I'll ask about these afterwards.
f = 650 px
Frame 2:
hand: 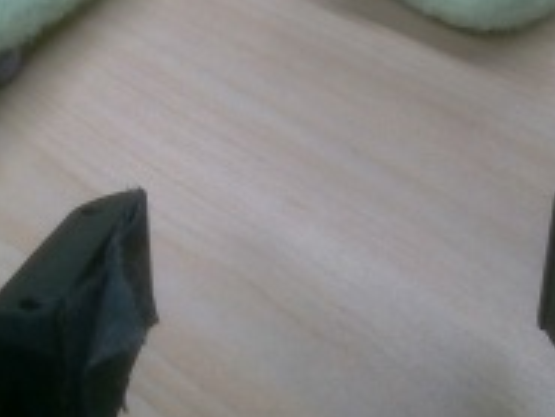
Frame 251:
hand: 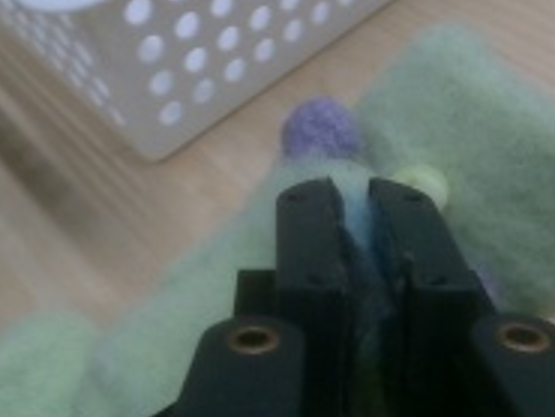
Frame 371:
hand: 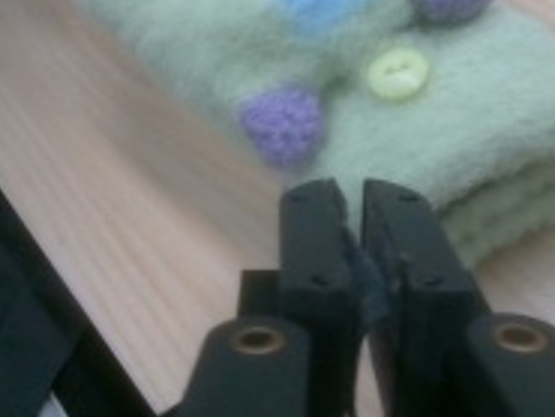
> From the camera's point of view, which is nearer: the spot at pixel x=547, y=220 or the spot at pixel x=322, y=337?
the spot at pixel x=322, y=337
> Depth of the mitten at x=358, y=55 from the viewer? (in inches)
5.0 in
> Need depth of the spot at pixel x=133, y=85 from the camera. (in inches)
7.6 in
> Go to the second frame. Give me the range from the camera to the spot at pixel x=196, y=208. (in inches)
9.4 in
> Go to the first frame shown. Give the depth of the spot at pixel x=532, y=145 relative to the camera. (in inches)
5.8 in
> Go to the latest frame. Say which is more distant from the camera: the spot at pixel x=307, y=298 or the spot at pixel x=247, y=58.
the spot at pixel x=247, y=58
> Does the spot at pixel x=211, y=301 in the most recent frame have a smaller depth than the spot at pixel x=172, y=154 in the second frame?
yes
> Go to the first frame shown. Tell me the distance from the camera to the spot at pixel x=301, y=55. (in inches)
6.6 in
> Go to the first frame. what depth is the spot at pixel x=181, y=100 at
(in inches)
6.4 in
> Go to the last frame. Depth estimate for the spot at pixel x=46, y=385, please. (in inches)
10.3 in
